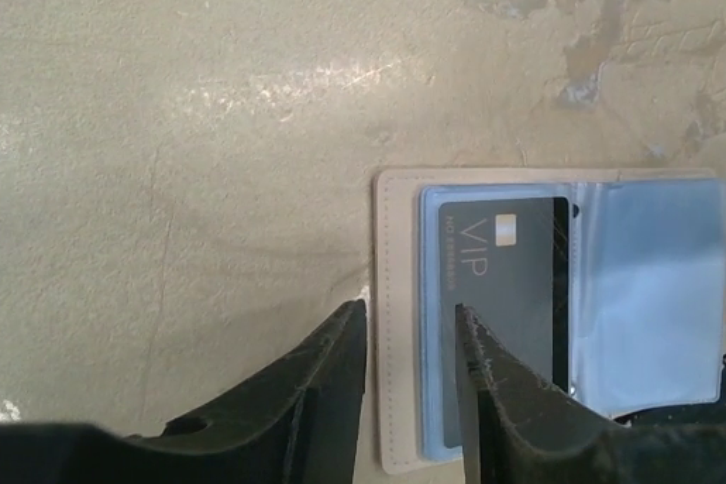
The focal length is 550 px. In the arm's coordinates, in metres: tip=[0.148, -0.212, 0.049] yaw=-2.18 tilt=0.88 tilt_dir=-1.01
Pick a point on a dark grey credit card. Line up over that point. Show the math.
Dark grey credit card: pixel (503, 247)
Spot straight below the gripper: (364, 293)
Gap right in the image ≈ 0.047 m
Gap up in the image ≈ 0.015 m
Image right, in the arm's axes = (cos(yaw), sin(yaw)) = (cos(-2.18), sin(-2.18)) = (-0.572, -0.820)
Image up, in the arm's axes = (-sin(yaw), cos(yaw)) = (0.820, -0.572)
Move = gap right * image right + gap up * image up = 0.047 * (-0.572, -0.820) + 0.015 * (0.820, -0.572) = (-0.015, -0.047) m
Target = tip + move = (0.148, -0.212) + (-0.015, -0.047) = (0.133, -0.259) m
Length of the move = sqrt((-0.015)^2 + (-0.047)^2) = 0.049 m
Lined up already (within 0.02 m)? 0.049 >= 0.02, so no
